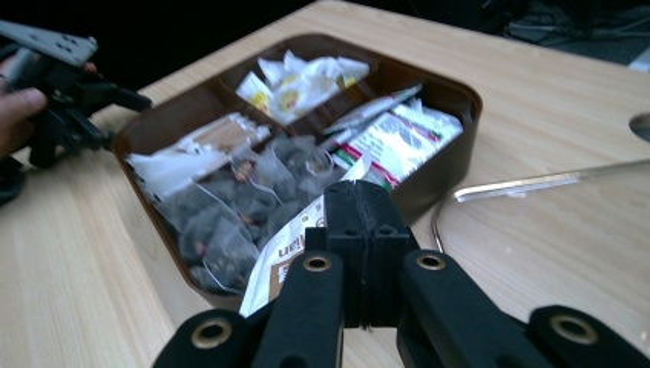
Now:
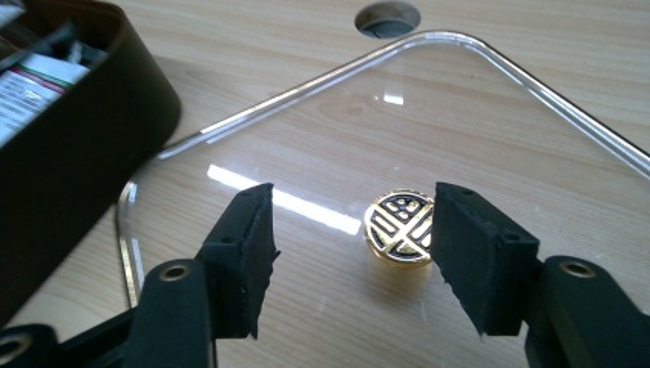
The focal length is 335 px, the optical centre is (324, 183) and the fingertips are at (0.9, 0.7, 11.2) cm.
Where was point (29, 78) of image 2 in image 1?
[400, 120]
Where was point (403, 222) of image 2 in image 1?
out of view
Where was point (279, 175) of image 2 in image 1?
[565, 237]
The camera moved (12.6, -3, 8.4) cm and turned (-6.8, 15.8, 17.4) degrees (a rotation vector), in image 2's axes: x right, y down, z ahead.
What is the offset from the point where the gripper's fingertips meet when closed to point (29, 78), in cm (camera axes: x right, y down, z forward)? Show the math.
Same point in image 1: (400, 120)
Lens distortion: small
Corrected for the turn = (400, 120) rotated by (6.8, -15.8, -17.4) degrees = (280, 73)
Parallax in x = 280 − 29 = 251 px
Pixels from centre = 280 − 324 = -44 px
Depth = (focal length × move right − pixels from centre × move ahead) / parallax = (335 × 12.6 − (-44) × 8.4) / 251 = (4221 − (-369.6)) / 251 = 4590.6 / 251 = 18.3 cm
Right of the camera ≈ -16.3 cm
Down from the camera ≈ -5.8 cm
From the fingertips = (right, down, depth) − fingertips = (-16.3, -5.8, 18.3) − (0.9, 0.7, 11.2) = (-17.2, -6.5, 7.1) cm
Would closing now pinch that exact spot? no
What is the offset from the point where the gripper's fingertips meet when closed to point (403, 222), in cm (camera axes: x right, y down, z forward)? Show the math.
Same point in image 1: out of view, so can't triangulate
Estimated depth ≈ 14.2 cm
Right of the camera = (x − centre x) × depth / focal length = (403 − 324) × 14.2 / 335 = 3.3 cm
Down from the camera = (y − centre y) × depth / focal length = (222 − 183) × 14.2 / 335 = 1.7 cm
From the fingertips = (right, down, depth) − fingertips = (3.3, 1.7, 14.2) − (0.9, 0.7, 11.2) = (2.4, 1.0, 3.0) cm
Would closing now pinch that exact spot? no
